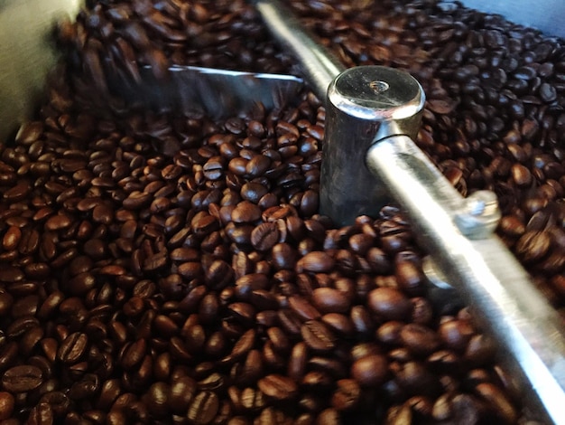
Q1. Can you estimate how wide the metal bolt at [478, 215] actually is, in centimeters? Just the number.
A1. 1.3

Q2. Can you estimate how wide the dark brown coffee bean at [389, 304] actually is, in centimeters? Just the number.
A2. 0.9

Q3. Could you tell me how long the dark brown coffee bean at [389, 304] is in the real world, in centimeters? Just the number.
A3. 1.3

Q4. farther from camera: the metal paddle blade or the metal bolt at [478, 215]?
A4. metal paddle blade

